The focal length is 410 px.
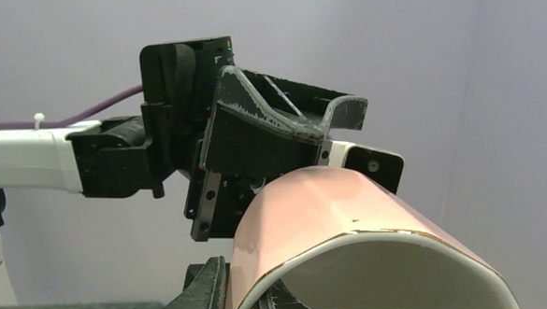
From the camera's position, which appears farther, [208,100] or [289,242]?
[208,100]

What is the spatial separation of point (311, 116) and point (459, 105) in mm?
692

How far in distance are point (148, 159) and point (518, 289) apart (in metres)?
0.68

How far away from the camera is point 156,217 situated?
2.578ft

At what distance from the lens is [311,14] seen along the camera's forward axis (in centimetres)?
72.6

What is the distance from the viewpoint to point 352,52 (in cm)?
75.9

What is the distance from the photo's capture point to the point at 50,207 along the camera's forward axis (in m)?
0.74

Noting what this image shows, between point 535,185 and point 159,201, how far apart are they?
2.127ft

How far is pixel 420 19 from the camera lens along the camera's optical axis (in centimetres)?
76.1

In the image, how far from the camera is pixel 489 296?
11.6 cm

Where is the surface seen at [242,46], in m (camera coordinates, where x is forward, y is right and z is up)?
(0.721, -0.056, 0.192)

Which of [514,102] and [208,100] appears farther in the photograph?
[514,102]

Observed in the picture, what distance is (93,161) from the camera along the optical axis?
32.7cm

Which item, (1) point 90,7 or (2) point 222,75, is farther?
(1) point 90,7

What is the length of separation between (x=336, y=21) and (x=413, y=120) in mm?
253

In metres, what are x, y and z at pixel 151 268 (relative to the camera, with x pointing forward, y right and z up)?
(0.818, -0.254, -0.235)

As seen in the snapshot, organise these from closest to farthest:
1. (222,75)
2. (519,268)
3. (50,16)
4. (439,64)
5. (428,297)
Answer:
(428,297) < (222,75) < (50,16) < (519,268) < (439,64)

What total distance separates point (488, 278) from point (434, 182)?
2.651 feet

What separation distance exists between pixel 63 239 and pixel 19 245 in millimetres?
85

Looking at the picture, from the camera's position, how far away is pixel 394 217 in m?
0.12

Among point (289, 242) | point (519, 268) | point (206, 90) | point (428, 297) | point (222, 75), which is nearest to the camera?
point (289, 242)

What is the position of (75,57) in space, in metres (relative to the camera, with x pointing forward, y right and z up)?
(0.676, -0.341, 0.167)

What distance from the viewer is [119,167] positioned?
0.32 meters
